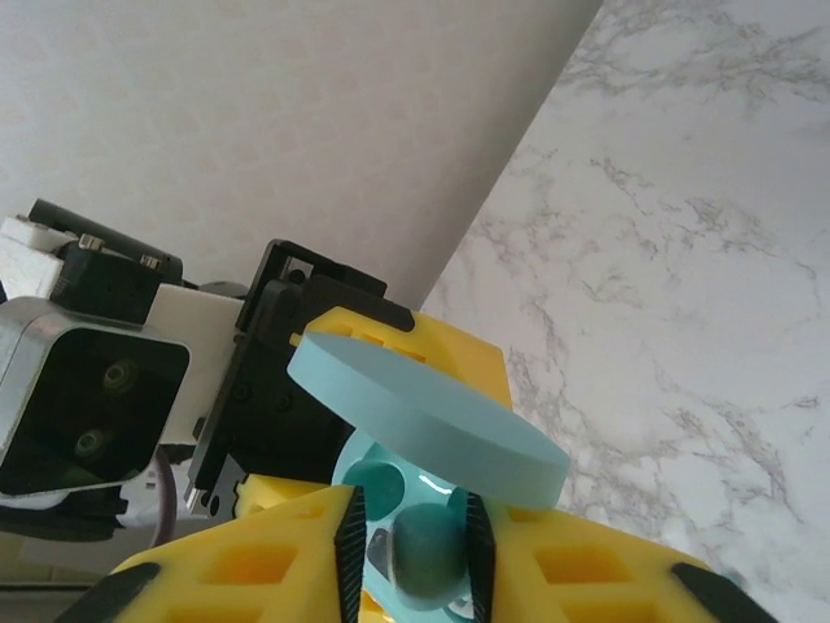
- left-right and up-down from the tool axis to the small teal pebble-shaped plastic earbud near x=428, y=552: 0.1 cm right; 0.1 cm down
